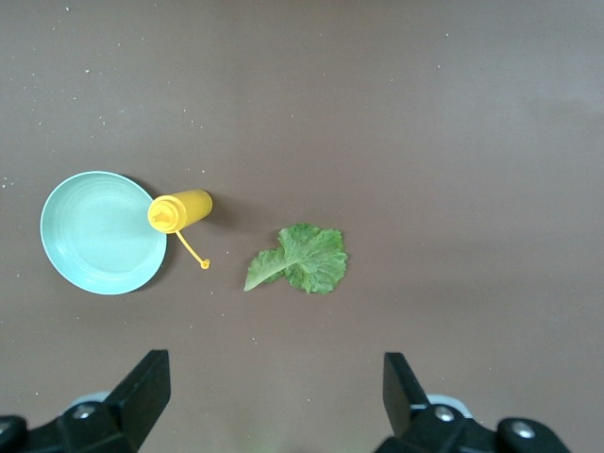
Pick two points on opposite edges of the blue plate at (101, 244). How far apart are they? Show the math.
True span ≈ 19.6 cm
Opposite edges: (79, 174), (124, 291)
Span in the image = √((124 − 79)² + (291 − 174)²) = 125 px
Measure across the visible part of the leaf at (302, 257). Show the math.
True span ≈ 14.3 cm
Opposite edges: (258, 256), (347, 260)
Span in the image = √((347 − 258)² + (260 − 256)²) = 89 px
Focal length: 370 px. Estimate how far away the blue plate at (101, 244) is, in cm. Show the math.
Depth = focal length × true span ÷ span in the image = 370 × 19.6 ÷ 125 = 58.0 cm
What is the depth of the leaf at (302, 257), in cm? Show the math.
Depth = focal length × true span ÷ span in the image = 370 × 14.3 ÷ 89 = 59.4 cm
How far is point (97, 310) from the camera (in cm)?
62.1
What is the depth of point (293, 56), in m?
0.55
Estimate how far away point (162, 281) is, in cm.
61.1
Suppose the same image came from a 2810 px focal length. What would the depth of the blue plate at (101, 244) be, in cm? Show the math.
Depth = focal length × true span ÷ span in the image = 2810 × 19.6 ÷ 125 = 440.6 cm
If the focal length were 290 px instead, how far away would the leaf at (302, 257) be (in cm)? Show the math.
Depth = focal length × true span ÷ span in the image = 290 × 14.3 ÷ 89 = 46.6 cm
